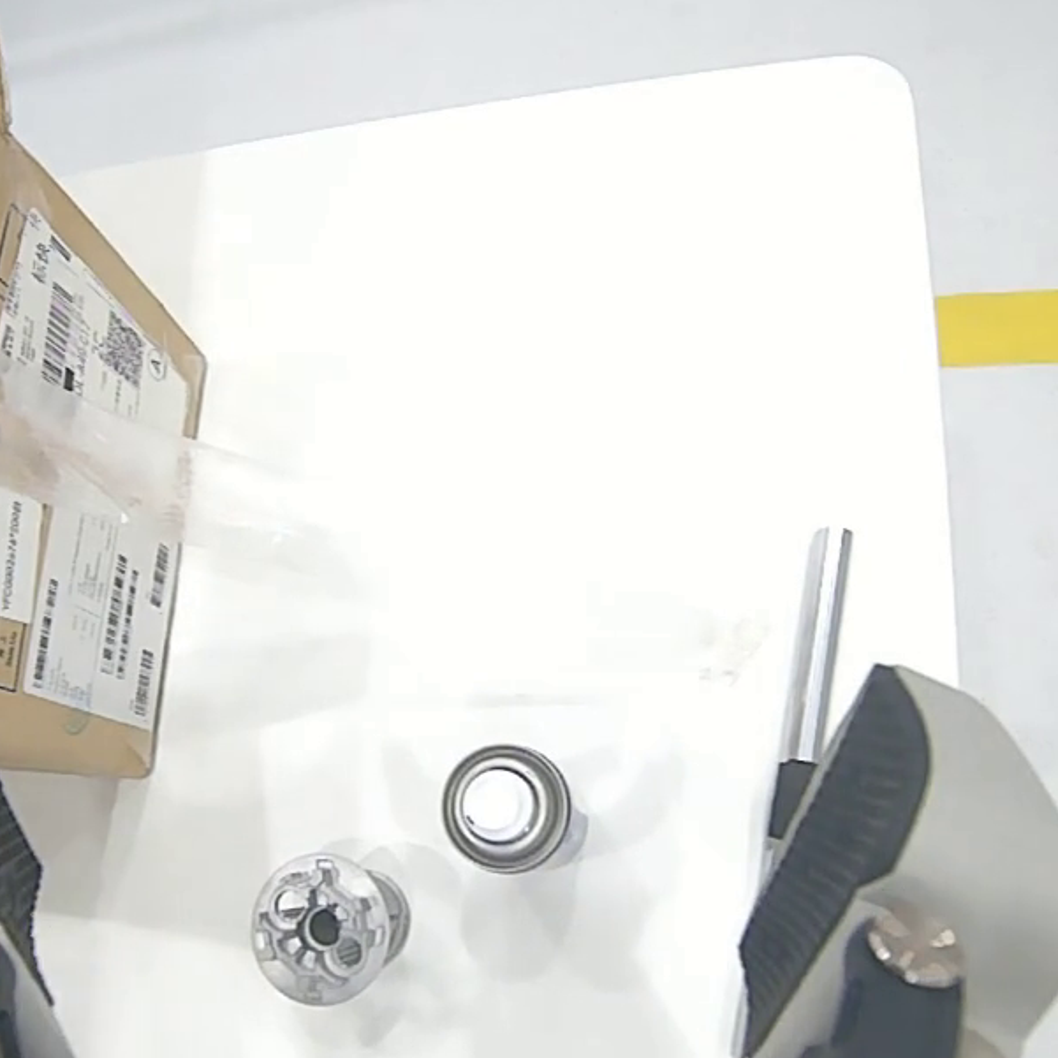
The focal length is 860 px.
Please tell me the depth of the thin metal rod as seen from the camera.
Answer:
I'd estimate 36.0 cm.
Please tell me the depth of the small round can as seen from the camera.
Answer:
I'd estimate 27.4 cm.
Please tell me the depth of the toothed metal hub as seen from the camera.
Answer:
I'd estimate 33.1 cm.
Does the small round can measure less than 2.7 cm from side to side?
Answer:
No
